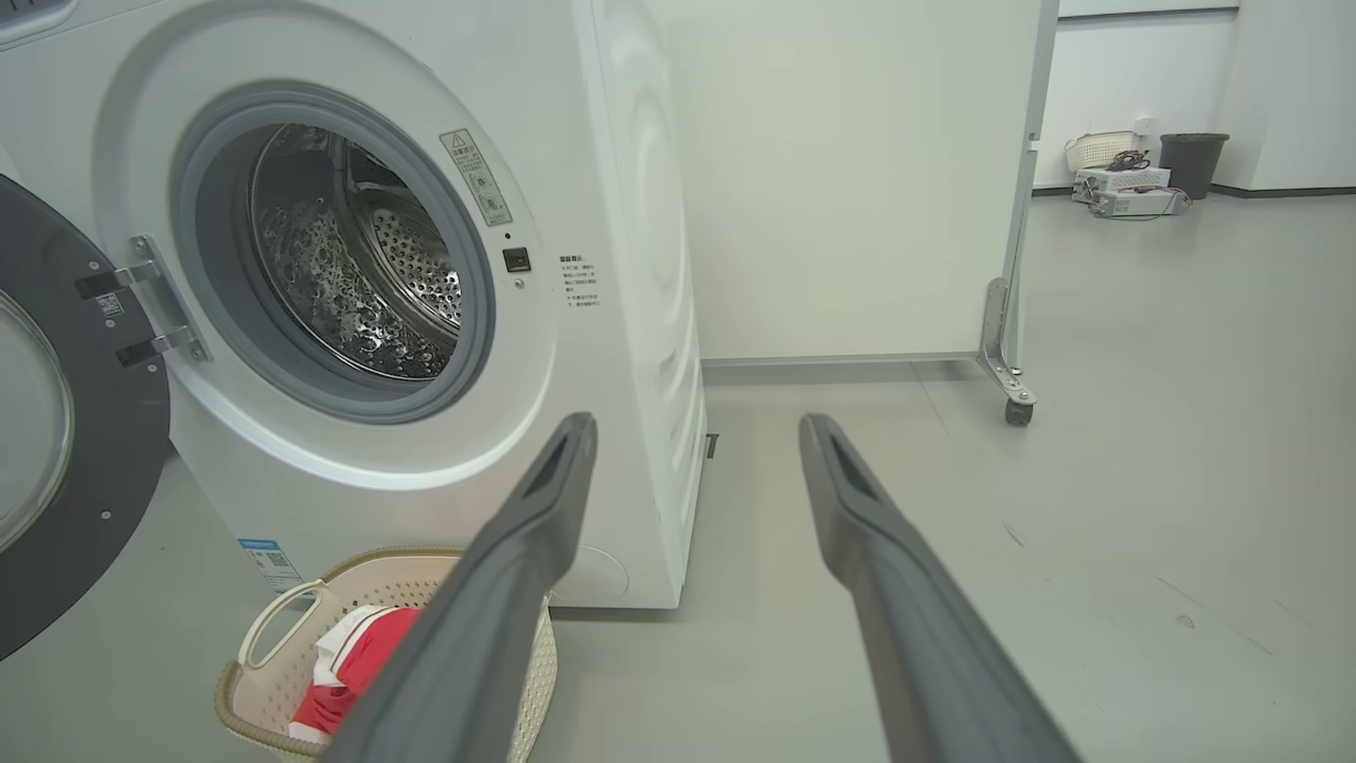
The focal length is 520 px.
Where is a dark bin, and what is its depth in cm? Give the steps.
Position in the image: (1191, 164)
Edges: (1159, 163), (1215, 167)
Apparent span = √((1215 − 1159)² + (167 − 163)²) = 56 px
Real span ≈ 28.4 cm
Distance = focal length × real span / apparent span = 520 × 28.4 / 56 = 263.7 cm
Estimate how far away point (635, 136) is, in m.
0.536
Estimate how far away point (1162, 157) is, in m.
2.813
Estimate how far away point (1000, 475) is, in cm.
87.2
